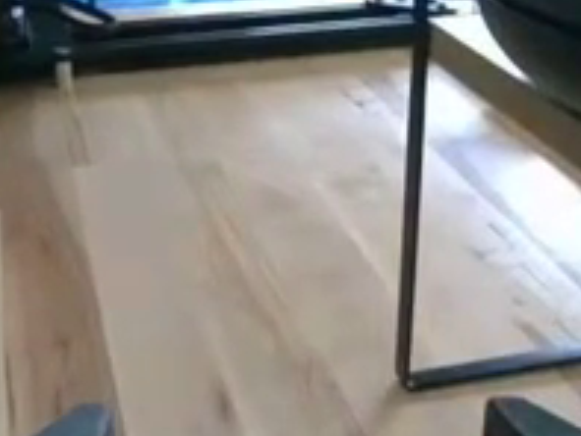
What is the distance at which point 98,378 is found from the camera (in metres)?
0.392

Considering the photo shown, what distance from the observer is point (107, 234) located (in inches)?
19.95

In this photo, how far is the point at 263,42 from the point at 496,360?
0.437 meters

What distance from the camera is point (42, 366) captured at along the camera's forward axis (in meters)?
0.398

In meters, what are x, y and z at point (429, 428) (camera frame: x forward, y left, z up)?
(0.369, -0.053, -0.082)

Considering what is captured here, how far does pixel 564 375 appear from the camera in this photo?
1.321 feet

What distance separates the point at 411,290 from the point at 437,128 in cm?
29.5

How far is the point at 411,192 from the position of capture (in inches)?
14.01

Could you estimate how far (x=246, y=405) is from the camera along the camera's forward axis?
0.379 metres

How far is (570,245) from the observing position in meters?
0.504

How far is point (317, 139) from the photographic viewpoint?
62.8 centimetres

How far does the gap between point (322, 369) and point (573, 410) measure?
0.330 ft

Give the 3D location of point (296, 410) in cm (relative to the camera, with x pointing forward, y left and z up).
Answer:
(37.6, -0.2, -7.7)

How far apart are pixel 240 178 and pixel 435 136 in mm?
140

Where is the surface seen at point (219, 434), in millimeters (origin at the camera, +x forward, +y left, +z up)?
(363, 28, -84)

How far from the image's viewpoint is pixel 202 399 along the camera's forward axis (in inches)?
15.05

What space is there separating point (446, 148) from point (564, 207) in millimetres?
100
